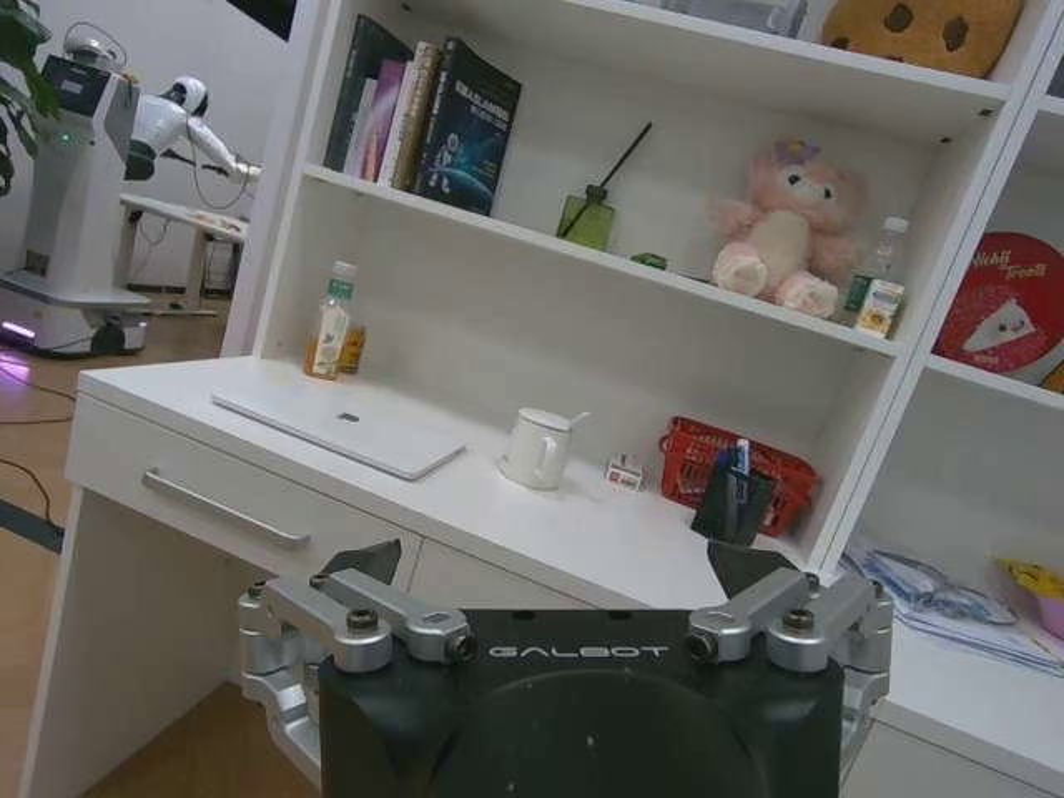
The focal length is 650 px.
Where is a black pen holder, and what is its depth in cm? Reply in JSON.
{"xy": [733, 499], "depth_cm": 90.5}
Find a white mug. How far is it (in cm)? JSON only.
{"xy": [536, 449], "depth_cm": 89.6}
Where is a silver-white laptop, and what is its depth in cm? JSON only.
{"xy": [343, 429], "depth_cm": 86.3}
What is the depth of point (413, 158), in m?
1.060
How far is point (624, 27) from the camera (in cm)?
94.0
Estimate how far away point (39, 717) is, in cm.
93.5
